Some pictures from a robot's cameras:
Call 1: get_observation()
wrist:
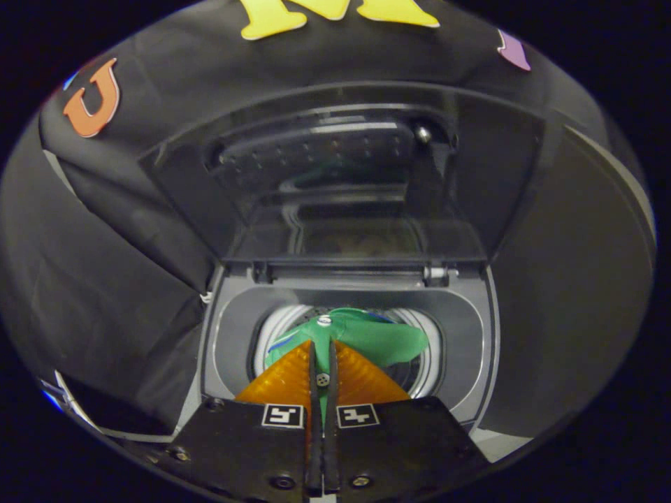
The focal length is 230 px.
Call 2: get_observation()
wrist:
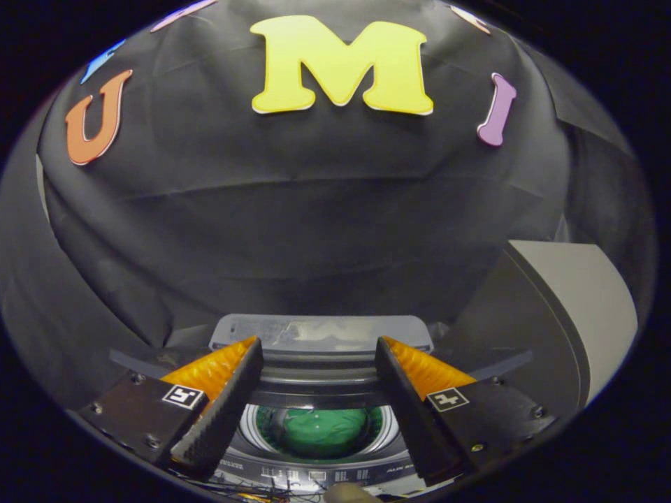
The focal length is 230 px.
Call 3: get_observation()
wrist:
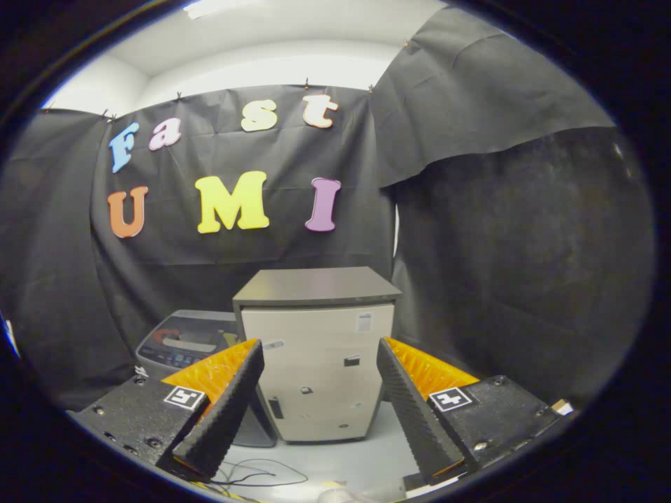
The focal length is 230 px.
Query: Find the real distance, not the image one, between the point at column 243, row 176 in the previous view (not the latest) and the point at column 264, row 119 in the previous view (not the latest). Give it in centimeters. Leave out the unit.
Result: 14.5
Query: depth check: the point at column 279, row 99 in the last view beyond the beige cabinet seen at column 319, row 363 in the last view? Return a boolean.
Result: true
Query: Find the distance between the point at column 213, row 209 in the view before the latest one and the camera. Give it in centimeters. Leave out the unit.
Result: 46.0
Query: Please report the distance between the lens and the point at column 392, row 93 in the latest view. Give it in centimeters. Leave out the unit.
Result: 75.5
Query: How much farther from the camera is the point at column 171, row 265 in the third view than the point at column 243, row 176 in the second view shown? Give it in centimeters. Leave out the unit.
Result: 52.0
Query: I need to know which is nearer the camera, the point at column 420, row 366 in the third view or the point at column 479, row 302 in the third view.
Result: point at column 420, row 366 in the third view
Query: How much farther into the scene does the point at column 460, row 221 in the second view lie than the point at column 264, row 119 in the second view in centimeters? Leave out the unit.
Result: 23.9
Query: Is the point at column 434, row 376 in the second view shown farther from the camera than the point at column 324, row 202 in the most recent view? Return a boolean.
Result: false
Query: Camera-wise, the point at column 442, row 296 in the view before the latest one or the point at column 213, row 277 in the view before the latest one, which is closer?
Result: point at column 213, row 277 in the view before the latest one
